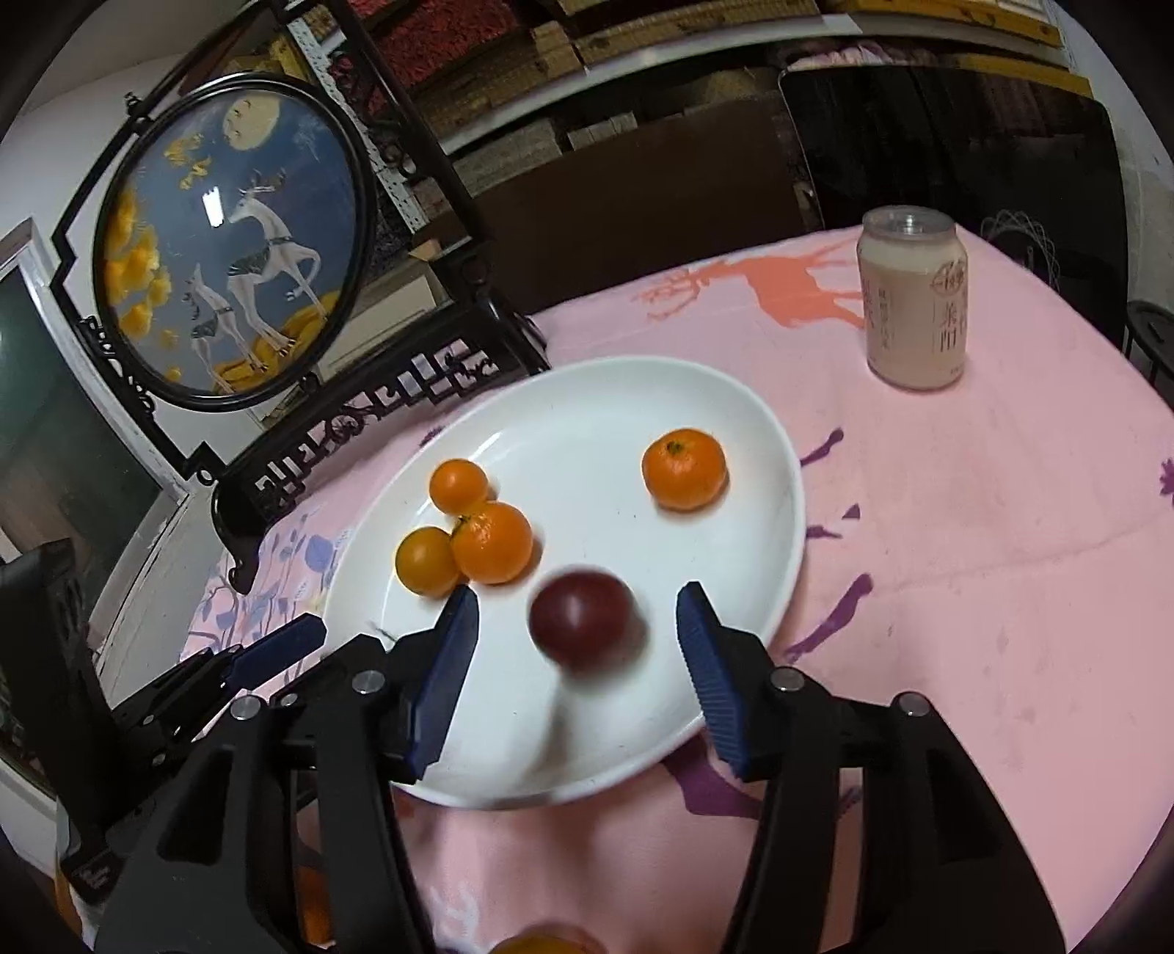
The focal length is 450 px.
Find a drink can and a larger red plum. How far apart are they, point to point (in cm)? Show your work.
Drink can: pixel (914, 294), depth ≈ 16.1 cm
Larger red plum: pixel (584, 621), depth ≈ 15.0 cm
Gap in the image plane ≈ 21.2 cm
Depth gap = 16.1 - 15.0 = 1.1 cm
Straight-line distance = sqrt(gap in the image plane^2 + depth gap^2) = sqrt(21.2^2 + 1.1^2) = 21.2 cm
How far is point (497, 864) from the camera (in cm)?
12.6
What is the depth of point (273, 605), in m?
0.315
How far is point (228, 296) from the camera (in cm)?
27.6
